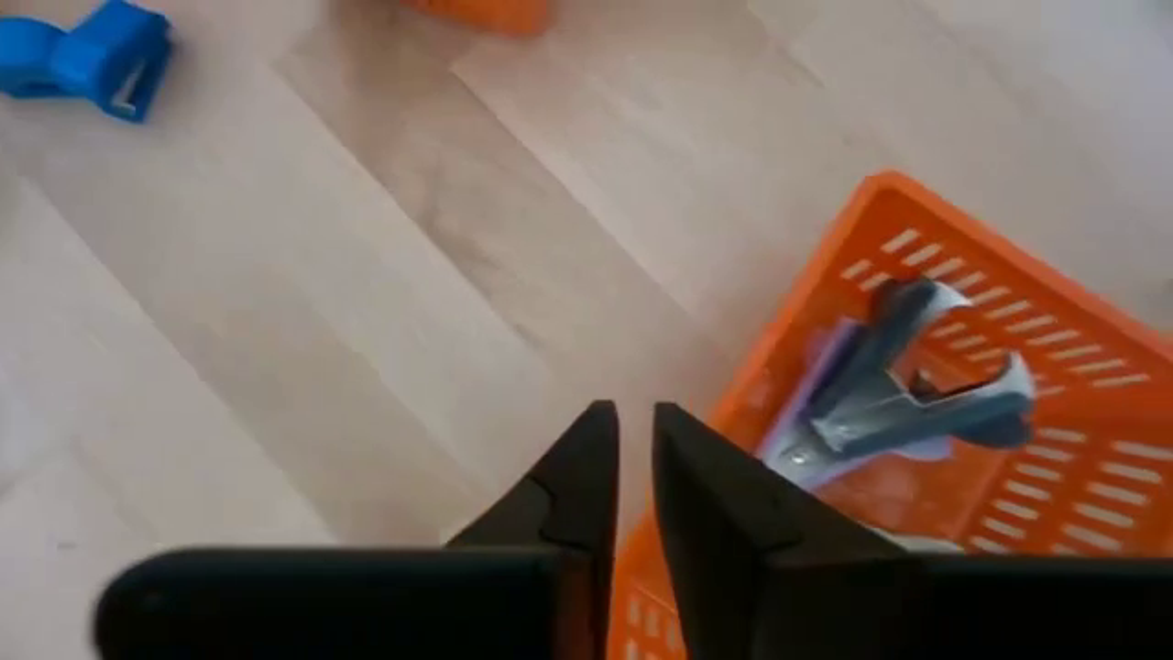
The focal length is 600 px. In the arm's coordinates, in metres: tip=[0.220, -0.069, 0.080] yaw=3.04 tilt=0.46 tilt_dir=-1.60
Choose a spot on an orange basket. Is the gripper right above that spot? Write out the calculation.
Orange basket: at (1065, 495)
Where the gripper would land: (626, 410)
Gap right in the image ≈ 0.130 m
Gap up in the image ≈ -0.025 m
Image right, in the arm's axes = (cos(yaw), sin(yaw)) = (cos(3.04), sin(3.04)) = (-0.995, 0.101)
Image up, in the arm's axes = (-sin(yaw), cos(yaw)) = (-0.101, -0.995)
Move = gap right * image right + gap up * image up = 0.130 * (-0.995, 0.101) + (-0.025) * (-0.101, -0.995) = (-0.127, 0.038) m
Target = tip + move = (0.220, -0.069) + (-0.127, 0.038) = (0.093, -0.031) m
Distance to move = sqrt((-0.127)^2 + 0.038^2) = 0.133 m
Lined up (within 0.02 m)? 0.133 >= 0.02, so no
